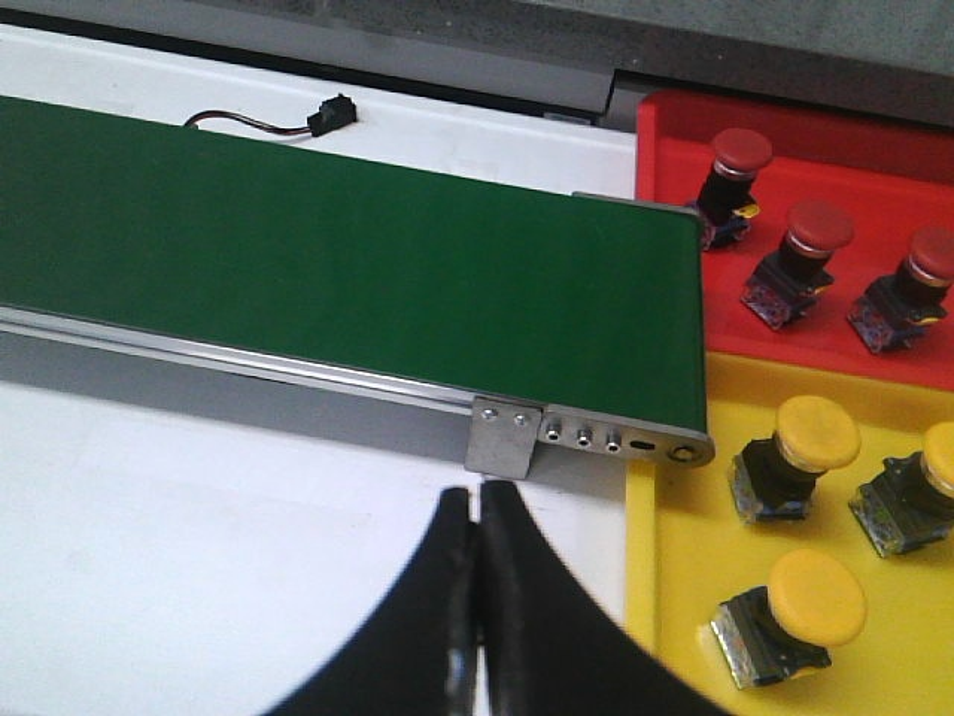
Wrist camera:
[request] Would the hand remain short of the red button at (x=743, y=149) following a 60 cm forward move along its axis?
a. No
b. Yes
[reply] a
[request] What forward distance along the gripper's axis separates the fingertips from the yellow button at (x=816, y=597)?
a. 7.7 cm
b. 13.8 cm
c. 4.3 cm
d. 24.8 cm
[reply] b
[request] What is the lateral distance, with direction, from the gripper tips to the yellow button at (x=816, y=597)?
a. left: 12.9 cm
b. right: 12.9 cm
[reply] b
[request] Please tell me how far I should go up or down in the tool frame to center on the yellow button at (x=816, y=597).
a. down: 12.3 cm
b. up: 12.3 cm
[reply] a
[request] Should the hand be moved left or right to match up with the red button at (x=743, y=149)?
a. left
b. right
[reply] b
